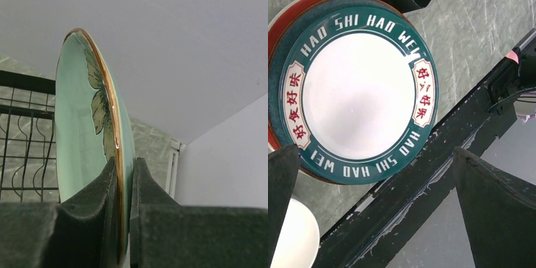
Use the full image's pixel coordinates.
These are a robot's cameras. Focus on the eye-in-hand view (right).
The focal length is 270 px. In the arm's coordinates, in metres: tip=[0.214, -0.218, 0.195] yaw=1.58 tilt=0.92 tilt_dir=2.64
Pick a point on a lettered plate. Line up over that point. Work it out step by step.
Lettered plate: pixel (359, 95)
Going straight down, the gripper lands at: (300, 122)
Offset right in the image ≈ 0.071 m
Offset up in the image ≈ 0.028 m
Image right, in the arm's axes = (cos(yaw), sin(yaw)) = (cos(1.58), sin(1.58)) = (-0.009, 1.000)
Image up, in the arm's axes = (-sin(yaw), cos(yaw)) = (-1.000, -0.009)
Move = offset right × image right + offset up × image up = 0.071 × (-0.009, 1.000) + 0.028 × (-1.000, -0.009) = (-0.029, 0.071) m
Goal = tip + move = (0.214, -0.218) + (-0.029, 0.071) = (0.185, -0.147) m
Length of the move = √((-0.029)² + 0.071²) = 0.077 m
Lined up before moving (within 0.02 m)? 0.077 ≥ 0.02, so no
